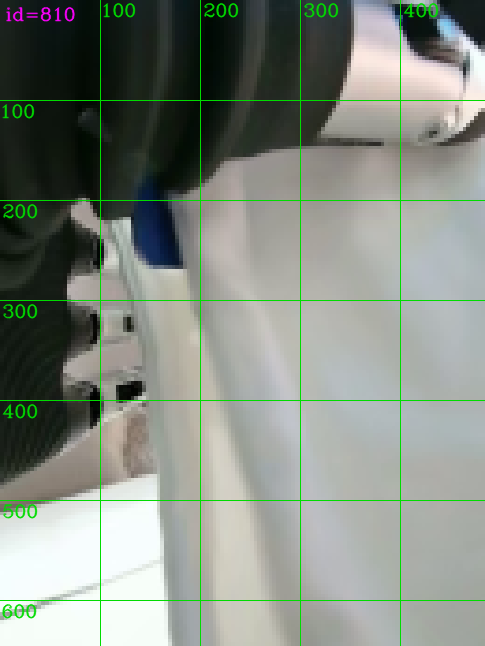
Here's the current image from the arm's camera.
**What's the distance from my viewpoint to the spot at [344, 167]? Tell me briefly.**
Roughly 13.2 cm.

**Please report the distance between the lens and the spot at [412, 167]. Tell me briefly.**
Maybe 12.5 cm.

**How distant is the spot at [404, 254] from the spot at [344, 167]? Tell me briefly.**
About 3.8 cm, straight-line.

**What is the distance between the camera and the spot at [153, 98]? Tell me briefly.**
That's 5.8 cm.

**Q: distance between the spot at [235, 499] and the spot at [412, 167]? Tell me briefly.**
They're about 13.5 cm apart.

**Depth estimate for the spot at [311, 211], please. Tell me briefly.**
Depth: 13.8 cm.

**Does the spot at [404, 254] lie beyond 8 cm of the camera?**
yes

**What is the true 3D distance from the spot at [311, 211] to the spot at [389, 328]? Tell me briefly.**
Around 5.1 cm, point to point.

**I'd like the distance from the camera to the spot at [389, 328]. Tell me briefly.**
Around 13.0 cm.

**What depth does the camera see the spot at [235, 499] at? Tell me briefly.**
Around 14.5 cm.

